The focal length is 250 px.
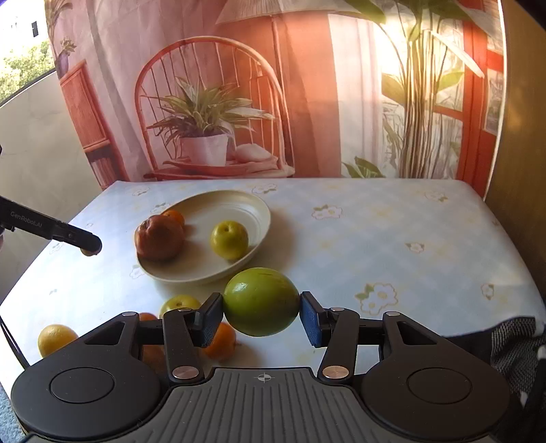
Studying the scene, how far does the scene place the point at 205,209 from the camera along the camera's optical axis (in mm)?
406

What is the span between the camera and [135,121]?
1.959 ft

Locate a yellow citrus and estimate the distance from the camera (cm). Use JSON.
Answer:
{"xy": [55, 337], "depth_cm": 19.9}

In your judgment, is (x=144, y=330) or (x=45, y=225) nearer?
(x=144, y=330)

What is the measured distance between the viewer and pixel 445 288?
0.224 meters

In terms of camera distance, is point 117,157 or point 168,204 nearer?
point 168,204

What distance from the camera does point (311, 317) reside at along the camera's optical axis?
10.9cm

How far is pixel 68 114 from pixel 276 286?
3.741 ft

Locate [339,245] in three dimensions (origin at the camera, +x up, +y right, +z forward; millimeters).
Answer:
(-10, 97, 310)

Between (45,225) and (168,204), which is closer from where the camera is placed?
(45,225)

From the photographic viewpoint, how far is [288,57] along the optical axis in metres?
0.408

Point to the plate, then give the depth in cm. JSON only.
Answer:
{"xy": [239, 204], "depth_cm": 38.6}

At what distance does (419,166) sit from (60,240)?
63.6 cm

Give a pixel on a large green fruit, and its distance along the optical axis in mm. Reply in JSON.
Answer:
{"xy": [261, 302], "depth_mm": 126}

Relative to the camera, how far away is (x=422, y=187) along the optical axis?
381mm

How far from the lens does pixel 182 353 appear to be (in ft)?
0.216

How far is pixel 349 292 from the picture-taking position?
0.253 m

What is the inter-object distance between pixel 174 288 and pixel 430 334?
28.7cm

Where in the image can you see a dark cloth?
(512, 341)

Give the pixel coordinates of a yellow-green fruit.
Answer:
(179, 303)

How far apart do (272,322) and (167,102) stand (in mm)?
607

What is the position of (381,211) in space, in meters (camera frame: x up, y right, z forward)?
(0.039, 0.177, 0.348)
